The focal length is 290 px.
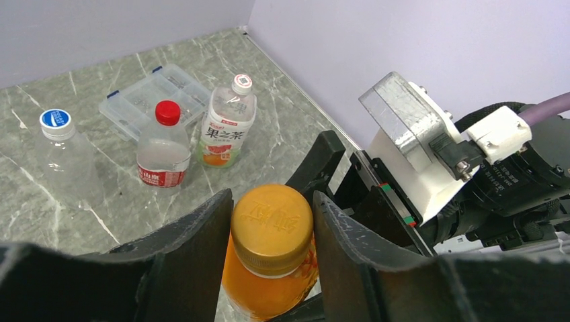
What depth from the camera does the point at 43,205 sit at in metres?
0.464

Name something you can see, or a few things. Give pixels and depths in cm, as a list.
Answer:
- round orange plastic screw cap [272,222]: 13.2 cm

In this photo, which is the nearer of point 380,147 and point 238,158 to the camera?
point 380,147

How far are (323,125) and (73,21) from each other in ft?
1.975

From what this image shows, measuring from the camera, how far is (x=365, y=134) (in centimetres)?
85.3

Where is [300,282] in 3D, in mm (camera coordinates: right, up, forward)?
(9, -68, 165)

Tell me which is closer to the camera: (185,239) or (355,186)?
(185,239)

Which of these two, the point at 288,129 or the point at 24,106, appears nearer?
the point at 24,106

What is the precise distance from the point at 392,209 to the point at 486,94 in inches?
23.99

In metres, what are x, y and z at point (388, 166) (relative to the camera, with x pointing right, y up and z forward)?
(0.066, -0.002, 0.185)

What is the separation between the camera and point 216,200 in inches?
4.87

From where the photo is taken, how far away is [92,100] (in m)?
0.590

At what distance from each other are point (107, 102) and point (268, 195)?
0.544m

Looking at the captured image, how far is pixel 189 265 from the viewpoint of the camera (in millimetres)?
82

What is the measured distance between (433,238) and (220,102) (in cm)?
38.2

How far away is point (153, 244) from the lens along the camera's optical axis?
7.9cm

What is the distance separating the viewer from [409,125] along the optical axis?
13.5 centimetres

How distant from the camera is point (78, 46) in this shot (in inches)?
22.75
